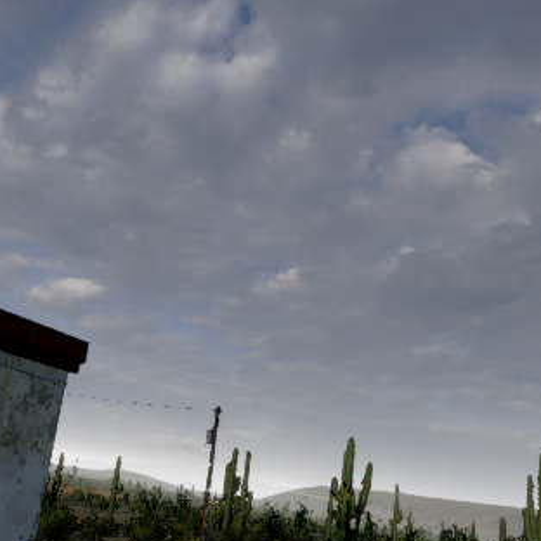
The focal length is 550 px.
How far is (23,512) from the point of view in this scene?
140 inches

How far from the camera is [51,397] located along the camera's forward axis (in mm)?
3912

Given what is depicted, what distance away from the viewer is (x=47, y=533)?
23.4m

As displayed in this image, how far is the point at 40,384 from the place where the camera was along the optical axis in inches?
151

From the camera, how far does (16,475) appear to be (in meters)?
3.55

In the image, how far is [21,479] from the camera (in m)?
3.58

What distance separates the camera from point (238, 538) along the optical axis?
31.3 m
